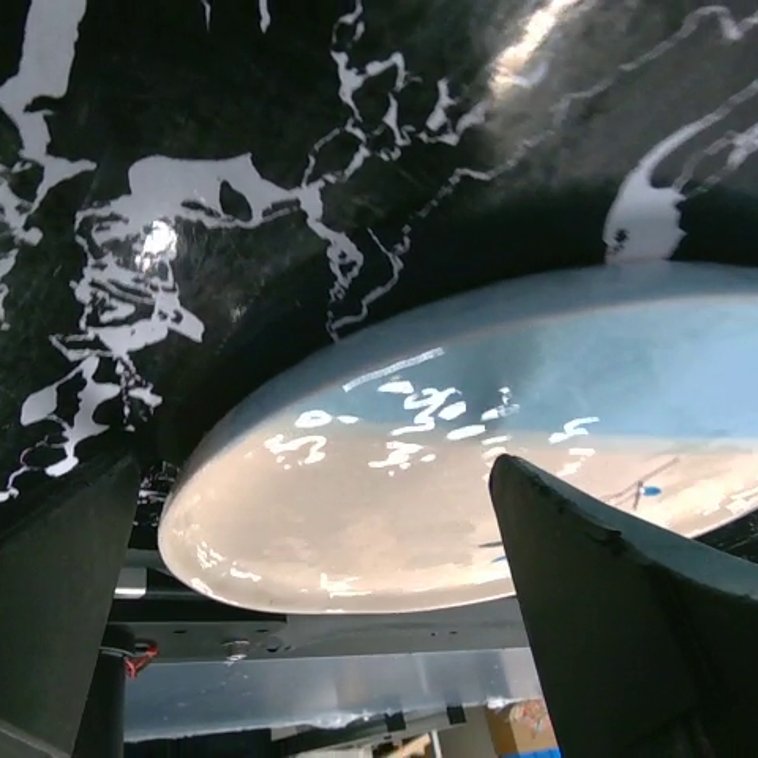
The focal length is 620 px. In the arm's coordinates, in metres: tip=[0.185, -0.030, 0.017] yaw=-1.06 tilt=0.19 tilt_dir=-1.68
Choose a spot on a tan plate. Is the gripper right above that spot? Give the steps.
Tan plate: pixel (662, 386)
Spot straight below the gripper: (314, 459)
Gap right in the picture: about 0.083 m
Gap up in the picture: about 0.015 m
Picture right, in the arm's axes = (cos(yaw), sin(yaw)) = (cos(-1.06), sin(-1.06)) = (0.489, -0.872)
Picture up, in the arm's axes = (-sin(yaw), cos(yaw)) = (0.872, 0.489)
Move = gap right * picture right + gap up * picture up = 0.083 * (0.489, -0.872) + 0.015 * (0.872, 0.489) = (0.054, -0.065) m
Target = tip + move = (0.185, -0.030) + (0.054, -0.065) = (0.239, -0.095) m
Distance to move = sqrt(0.054^2 + (-0.065)^2) = 0.085 m
Lined up (within 0.02 m)? 0.085 >= 0.02, so no
